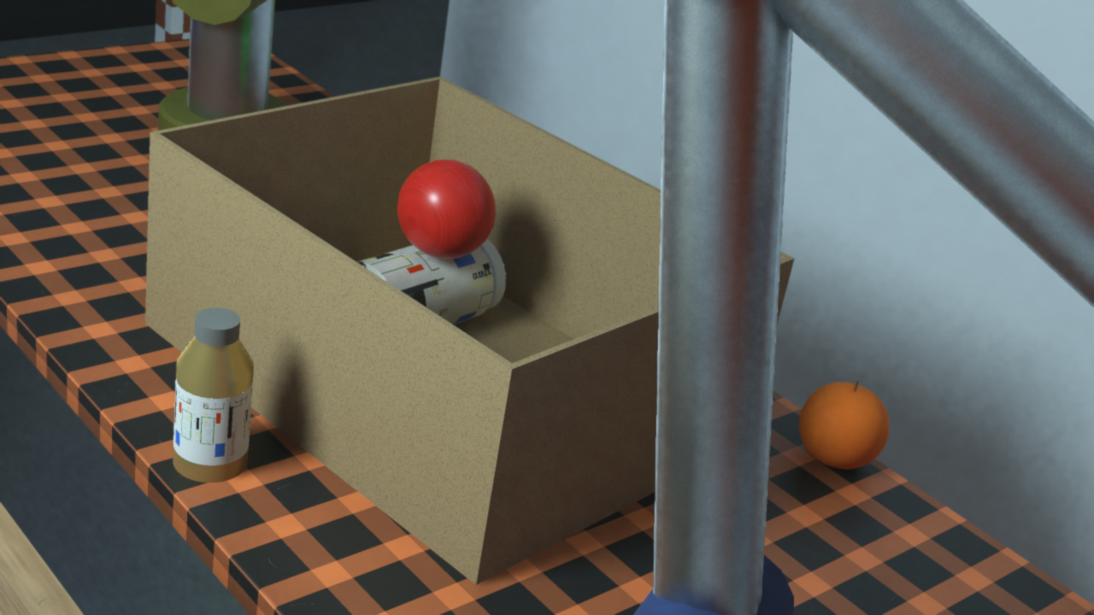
What's the distance to the spot at pixel x=632, y=366 from the camera position, in mm?
999 millimeters
Quick one: depth of the bottle at x=213, y=400, in mm?
997 millimeters
How far from the camera would you say the spot at pixel x=181, y=114 is, in mm?
1502 millimeters
Estimate depth: the spot at pixel x=333, y=468. In mm, please.
1061 millimeters
Is the spot at pixel x=989, y=577 nearer the camera than the spot at pixel x=344, y=186 is? Reply YES or NO.
YES
What's the range from the camera to the spot at pixel x=633, y=284, in mm?
1216 millimeters
From the camera, how far is the spot at pixel x=430, y=294, in mm?
1199 millimeters
dist the spot at pixel x=989, y=577 to the bottle at x=213, y=400, in mm?
573 millimeters
